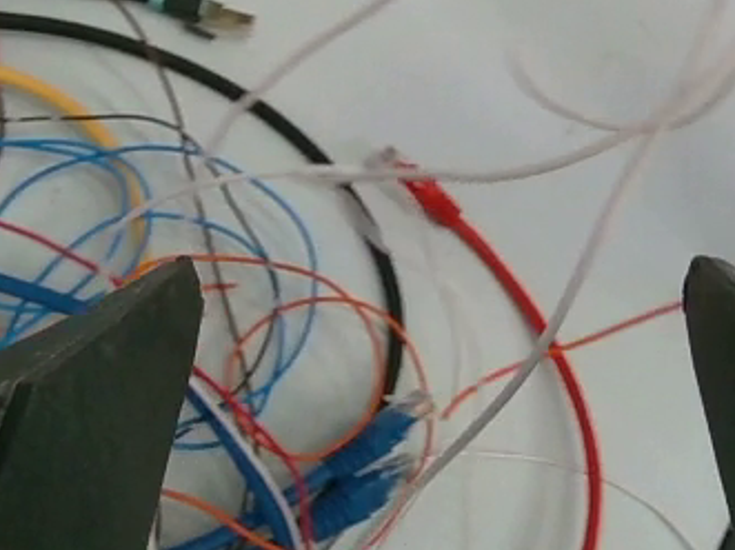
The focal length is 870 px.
Who is nearer to the camera, the point at (394, 80) or the point at (425, 489)?

Going with the point at (425, 489).

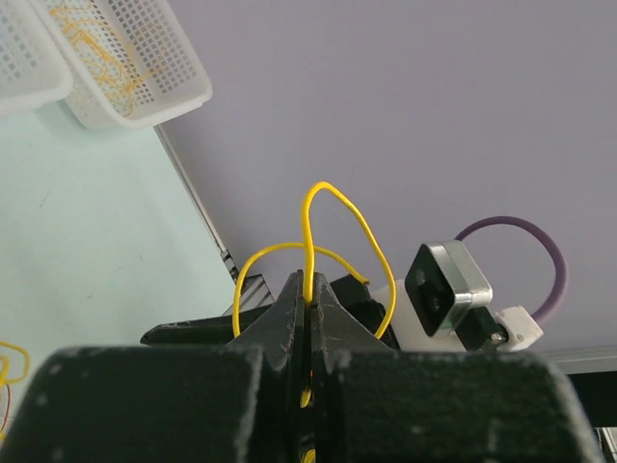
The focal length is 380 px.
Who is nearer to the camera, the point at (163, 50) or the point at (425, 249)?

Going with the point at (425, 249).

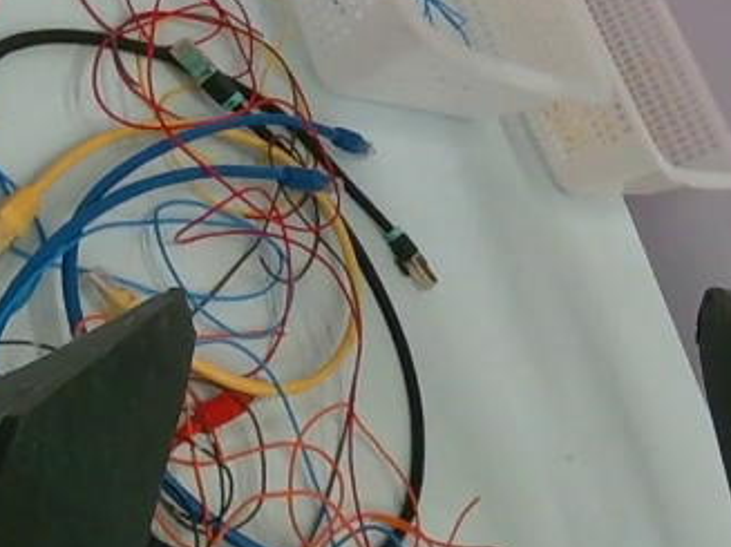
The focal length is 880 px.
Who is nearer to the camera, the point at (316, 260) or the point at (437, 248)?

Going with the point at (316, 260).

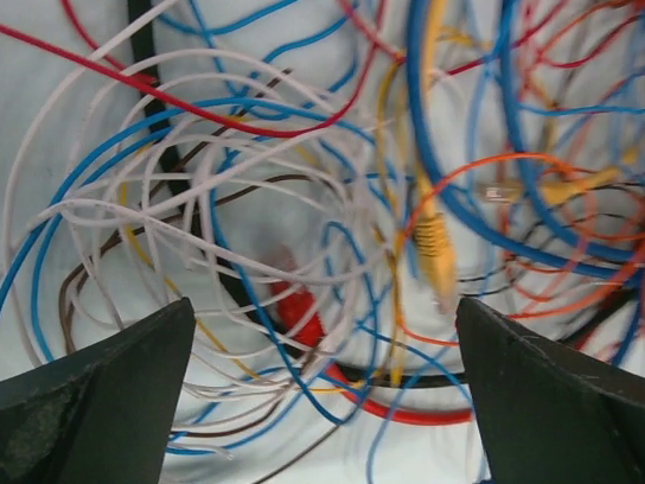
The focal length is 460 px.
Who is nearer to the camera, the point at (327, 286) or the point at (39, 122)?

Going with the point at (39, 122).

